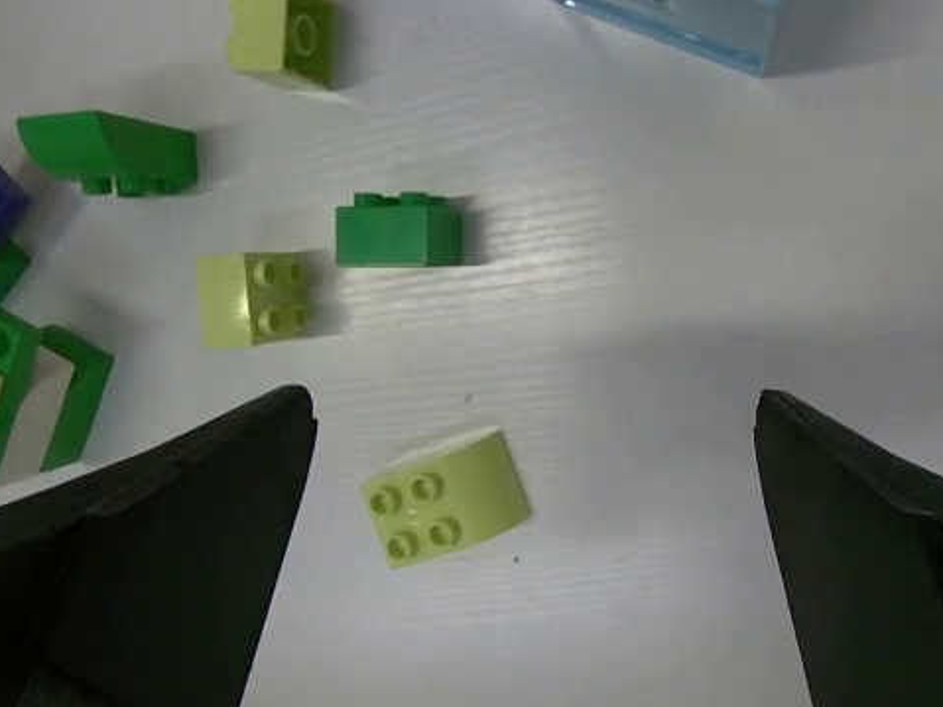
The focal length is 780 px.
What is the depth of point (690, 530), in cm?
25.8
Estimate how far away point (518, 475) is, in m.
0.269
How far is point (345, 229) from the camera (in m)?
0.243
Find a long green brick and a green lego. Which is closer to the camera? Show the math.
Long green brick: at (95, 363), depth ≈ 29.4 cm
Green lego: at (410, 227), depth ≈ 23.9 cm
Compare the depths: 23.9 < 29.4
Closer: green lego
